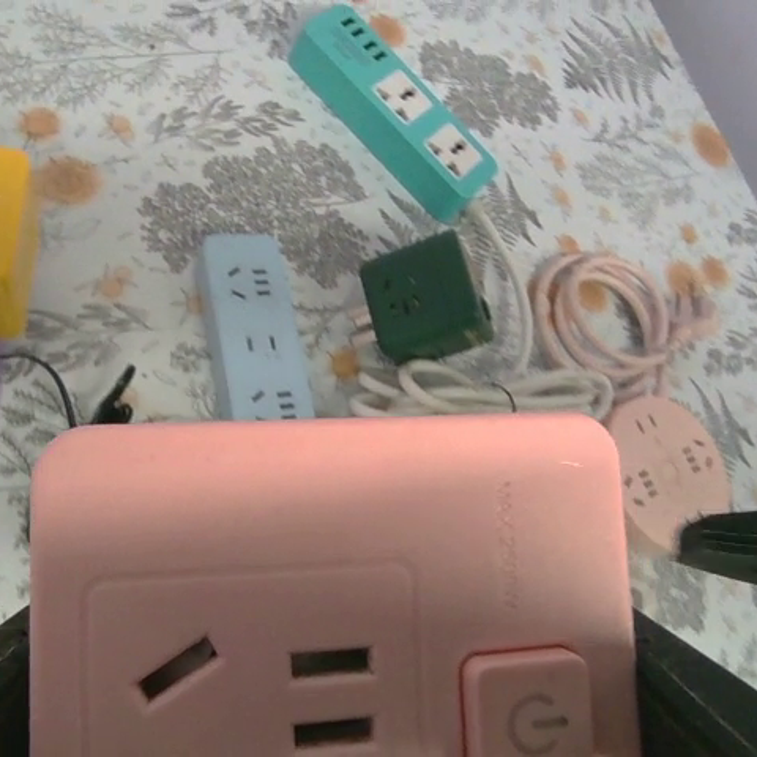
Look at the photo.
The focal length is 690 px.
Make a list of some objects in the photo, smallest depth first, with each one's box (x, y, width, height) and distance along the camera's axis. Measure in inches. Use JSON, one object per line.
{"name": "light blue power strip", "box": [197, 235, 117, 186], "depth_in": 13.9}
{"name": "dark green cube", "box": [360, 230, 134, 133], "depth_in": 14.3}
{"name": "teal power strip", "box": [289, 5, 209, 219], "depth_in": 17.5}
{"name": "pink coiled cable", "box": [531, 254, 187, 150], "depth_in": 19.7}

